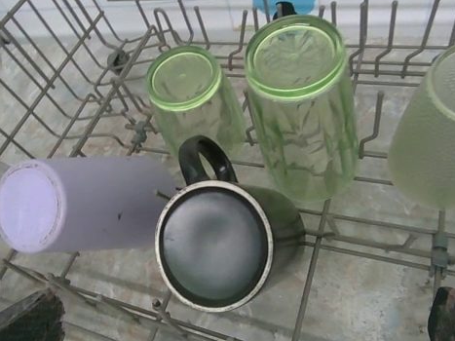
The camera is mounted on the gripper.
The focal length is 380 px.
Input: Nudge the green tumbler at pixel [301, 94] a little leftward in the picture: are the black handled mug and the green tumbler then closer together or further apart?
Output: Closer together
Input: Moving a pointer leftward across the image, is the green tumbler reached after the black handled mug?
Output: No
